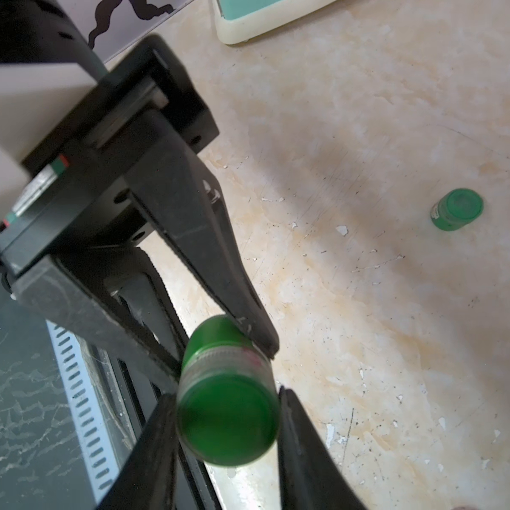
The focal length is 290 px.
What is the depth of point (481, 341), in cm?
28.2
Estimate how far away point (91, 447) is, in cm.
34.1
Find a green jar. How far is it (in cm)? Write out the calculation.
Position in the image: (226, 394)
Edges: (177, 390), (275, 390)
Size in pixels = 275 - 177 = 98 px
Physical size ~ 3.0 cm
Distance = focal length * physical size / size in pixels = 290 * 3.0 / 98 = 8.9 cm
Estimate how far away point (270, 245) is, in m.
0.35
